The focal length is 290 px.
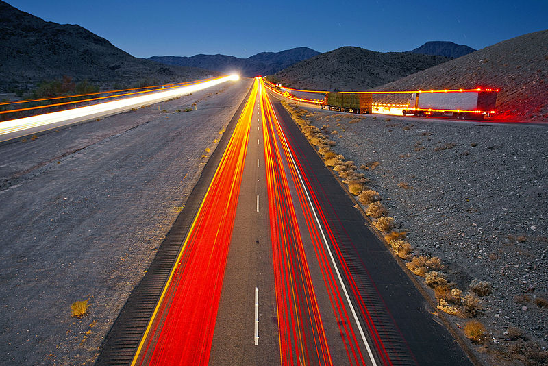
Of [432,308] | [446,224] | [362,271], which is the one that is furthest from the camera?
[446,224]

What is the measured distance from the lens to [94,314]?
10.2 metres

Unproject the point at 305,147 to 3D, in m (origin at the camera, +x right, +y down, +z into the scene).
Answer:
(3.64, -4.03, 33.28)

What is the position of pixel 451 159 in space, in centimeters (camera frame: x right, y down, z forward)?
(1337, -178, 2202)

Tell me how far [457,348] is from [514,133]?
20.5 m

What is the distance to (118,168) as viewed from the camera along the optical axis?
26438mm

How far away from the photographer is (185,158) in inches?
1147

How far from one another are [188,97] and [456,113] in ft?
215

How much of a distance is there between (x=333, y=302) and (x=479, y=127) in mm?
24142

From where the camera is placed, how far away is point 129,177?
78.7 feet

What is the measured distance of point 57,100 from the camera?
56375 millimetres

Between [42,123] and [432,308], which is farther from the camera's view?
[42,123]

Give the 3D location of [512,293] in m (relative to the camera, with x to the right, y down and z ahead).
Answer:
(8.58, 3.99, 10.52)

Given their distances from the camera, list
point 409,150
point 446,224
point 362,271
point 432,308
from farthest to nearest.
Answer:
point 409,150, point 446,224, point 362,271, point 432,308

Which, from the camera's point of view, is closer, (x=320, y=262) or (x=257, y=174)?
(x=320, y=262)

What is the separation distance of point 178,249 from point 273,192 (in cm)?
870

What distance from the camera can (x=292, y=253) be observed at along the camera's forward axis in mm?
13875

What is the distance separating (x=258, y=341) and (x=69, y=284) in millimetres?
8279

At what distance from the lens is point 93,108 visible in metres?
48.2

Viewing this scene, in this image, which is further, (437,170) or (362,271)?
(437,170)

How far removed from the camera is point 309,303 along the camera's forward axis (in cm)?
1077

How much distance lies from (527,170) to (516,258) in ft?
27.1

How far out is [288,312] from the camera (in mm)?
10336
